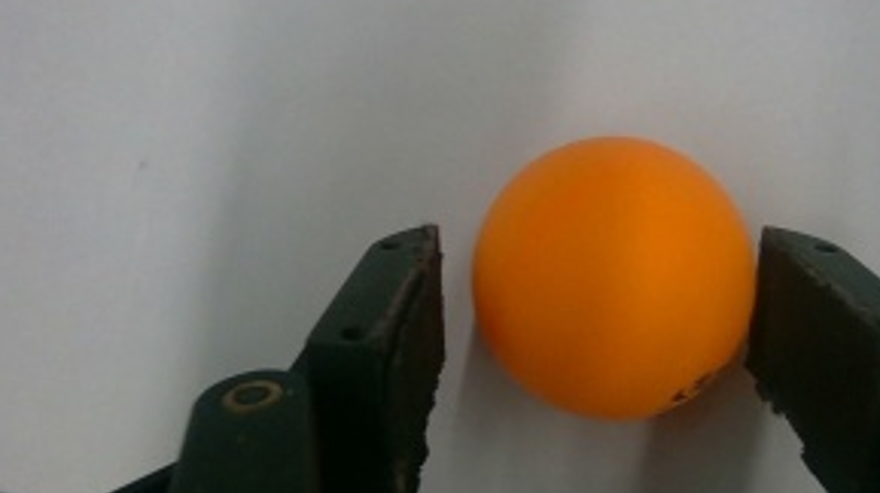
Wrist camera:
Find the true width of the ball. Round it.
Answer:
The breadth of the ball is about 4 centimeters.
Given the ball and the white counter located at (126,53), return the one closer to the camera.
Answer:
Of the ball and the white counter, the lower depth value goes to the ball.
what is distance between the white counter and the ball located at (613,278)
Round it.
Answer:
distance from the white counter to the ball is roughly 12 centimeters
